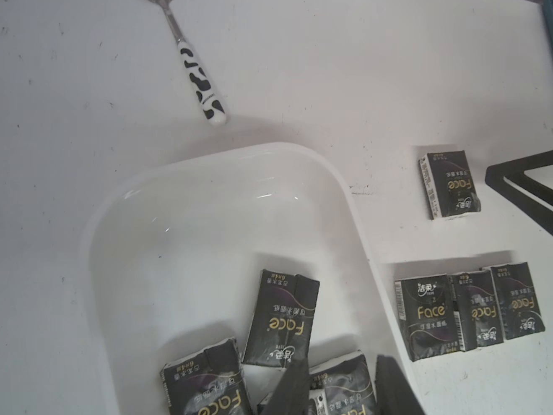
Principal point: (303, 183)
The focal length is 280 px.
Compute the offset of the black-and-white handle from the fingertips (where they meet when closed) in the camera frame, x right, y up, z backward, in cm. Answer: (-10.7, 14.3, -16.4)
